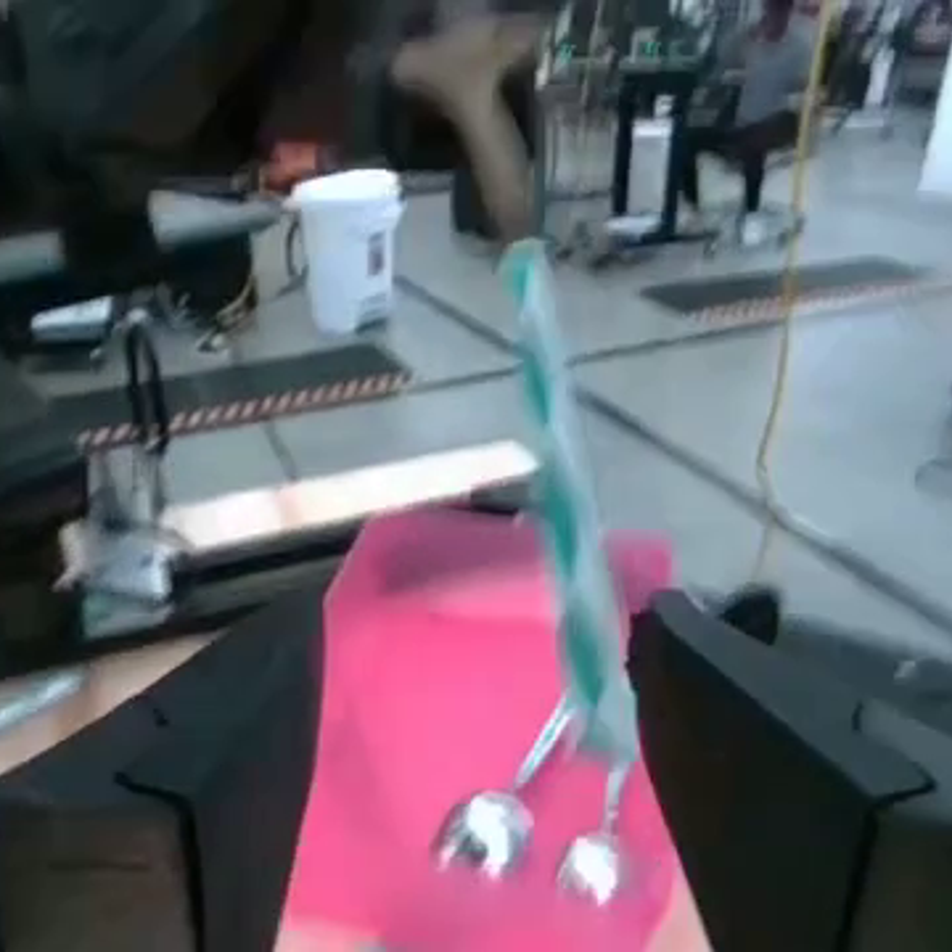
I need to point straight at the shiny silver spoon at (487,823). How much left/right, how much up/down in m? Reply in plain English.
You point straight at the shiny silver spoon at (487,823) after moving 0.033 metres right and 0.244 metres down.
How far in front of the tool tip does the shiny silver spoon at (487,823) sit along the approach axis, ignoring sideways offset in m? Reply in plain English.
In the pointing direction, the distance still to close between the jaws and the shiny silver spoon at (487,823) is 0.233 metres.
